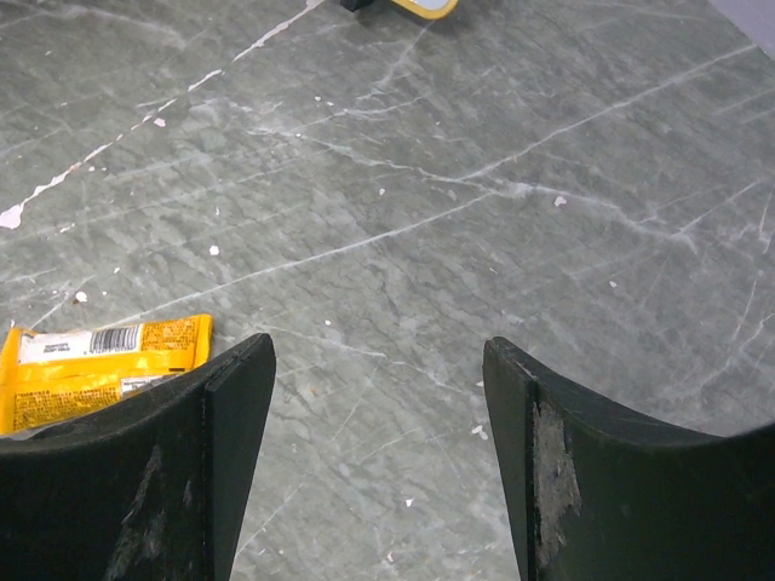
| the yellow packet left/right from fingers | Left by 21.0 cm. |
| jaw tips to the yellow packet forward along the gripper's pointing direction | 6.2 cm. |
